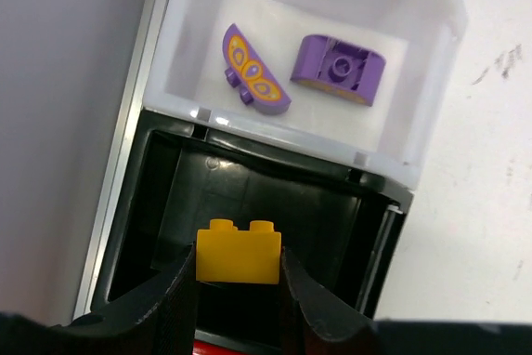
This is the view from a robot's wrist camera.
**If the image is covered over from the bottom upward, is the purple lego at (246, 72) hidden before the yellow brick at (231, 256)?**
no

**First claim: the purple lego at (246, 72) is closer to the camera than the yellow brick at (231, 256). Second claim: the yellow brick at (231, 256) is closer to the camera than the purple lego at (246, 72). Which should be rejected, the second claim or the first claim?**
the first claim

**Turn the image a quarter turn anticlockwise: which of the purple lego at (246, 72) or the yellow brick at (231, 256) is then nearer the right-hand edge?**
the yellow brick

